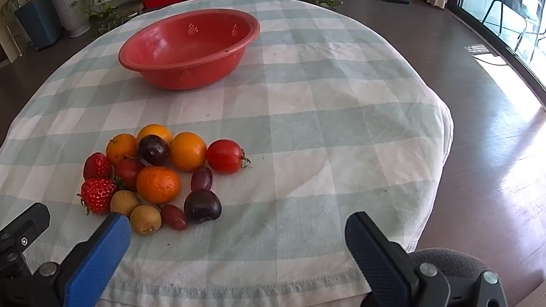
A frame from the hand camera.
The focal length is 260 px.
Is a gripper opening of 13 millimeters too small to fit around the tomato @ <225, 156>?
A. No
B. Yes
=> B
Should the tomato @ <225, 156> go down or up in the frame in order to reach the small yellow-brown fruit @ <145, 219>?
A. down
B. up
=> A
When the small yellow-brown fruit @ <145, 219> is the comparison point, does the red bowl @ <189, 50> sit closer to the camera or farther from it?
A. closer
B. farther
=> B
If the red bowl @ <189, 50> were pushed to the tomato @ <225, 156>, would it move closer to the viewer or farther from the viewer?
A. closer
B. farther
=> A
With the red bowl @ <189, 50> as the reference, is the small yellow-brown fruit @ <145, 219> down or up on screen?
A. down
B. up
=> A
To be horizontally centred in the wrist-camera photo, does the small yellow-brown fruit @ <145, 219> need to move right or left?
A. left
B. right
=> B
